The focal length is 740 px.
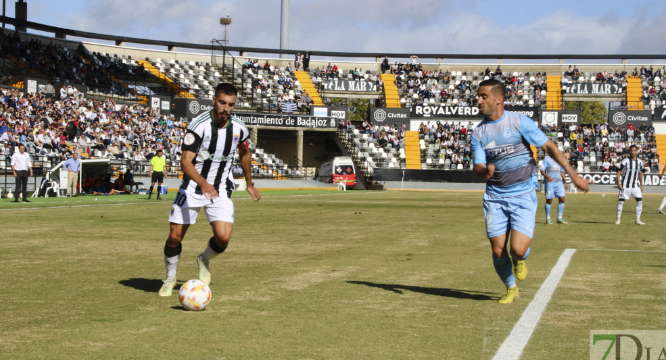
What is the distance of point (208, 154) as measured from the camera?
753cm

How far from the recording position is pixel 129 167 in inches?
1359

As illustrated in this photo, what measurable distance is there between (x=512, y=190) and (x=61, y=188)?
25.6 m

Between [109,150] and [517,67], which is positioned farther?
[517,67]

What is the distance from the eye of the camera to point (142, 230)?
1580cm

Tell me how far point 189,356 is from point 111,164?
110 feet

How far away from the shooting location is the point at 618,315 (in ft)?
22.0

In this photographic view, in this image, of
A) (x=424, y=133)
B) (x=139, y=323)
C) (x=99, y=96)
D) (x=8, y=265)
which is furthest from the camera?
(x=424, y=133)

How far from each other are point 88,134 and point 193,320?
35.7m

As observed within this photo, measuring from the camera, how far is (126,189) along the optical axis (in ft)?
112

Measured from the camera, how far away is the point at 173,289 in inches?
315

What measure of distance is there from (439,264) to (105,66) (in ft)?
161

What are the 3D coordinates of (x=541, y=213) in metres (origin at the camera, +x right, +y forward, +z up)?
(7.15, 25.29, -1.13)

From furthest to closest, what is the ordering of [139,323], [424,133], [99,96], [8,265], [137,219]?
[424,133]
[99,96]
[137,219]
[8,265]
[139,323]

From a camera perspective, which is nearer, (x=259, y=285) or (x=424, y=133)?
(x=259, y=285)

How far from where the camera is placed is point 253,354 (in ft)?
16.8

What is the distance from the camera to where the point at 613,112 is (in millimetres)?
61024

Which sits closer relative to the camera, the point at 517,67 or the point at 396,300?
the point at 396,300

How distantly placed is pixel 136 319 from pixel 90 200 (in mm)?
22826

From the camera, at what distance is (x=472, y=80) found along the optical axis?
68.8 metres

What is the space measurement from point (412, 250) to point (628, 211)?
58.1 ft

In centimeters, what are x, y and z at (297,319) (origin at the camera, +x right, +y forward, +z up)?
(-31, 644, -122)

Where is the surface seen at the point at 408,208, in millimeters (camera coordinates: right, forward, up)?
(2826, 27549, -1060)
